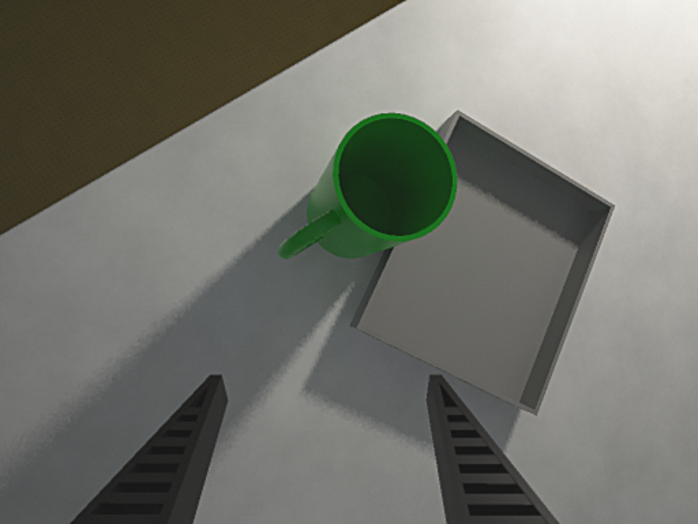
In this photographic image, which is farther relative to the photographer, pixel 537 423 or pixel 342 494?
pixel 537 423

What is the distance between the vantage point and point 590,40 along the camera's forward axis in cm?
41.1

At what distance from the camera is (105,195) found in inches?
12.10

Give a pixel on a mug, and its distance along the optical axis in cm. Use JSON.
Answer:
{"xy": [379, 188], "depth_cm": 34.9}

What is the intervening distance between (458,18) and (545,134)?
0.428ft

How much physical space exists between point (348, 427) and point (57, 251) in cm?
24.7

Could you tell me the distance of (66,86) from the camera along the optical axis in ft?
3.65

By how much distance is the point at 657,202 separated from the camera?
41.4 cm

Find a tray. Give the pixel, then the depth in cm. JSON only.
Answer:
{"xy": [491, 270], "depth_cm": 36.6}

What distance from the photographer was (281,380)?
0.33m

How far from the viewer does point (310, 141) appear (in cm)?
34.3

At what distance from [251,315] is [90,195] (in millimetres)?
143

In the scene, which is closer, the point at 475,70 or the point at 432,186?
the point at 432,186

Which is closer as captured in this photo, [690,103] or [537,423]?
[537,423]

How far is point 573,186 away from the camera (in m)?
0.37

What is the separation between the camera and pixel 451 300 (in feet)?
1.17

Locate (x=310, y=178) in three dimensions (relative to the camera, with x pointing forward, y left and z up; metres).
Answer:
(0.341, 0.031, 0.067)

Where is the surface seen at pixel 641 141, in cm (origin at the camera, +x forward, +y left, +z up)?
(41.5, -28.4, 11.7)

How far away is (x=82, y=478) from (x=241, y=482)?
107 millimetres
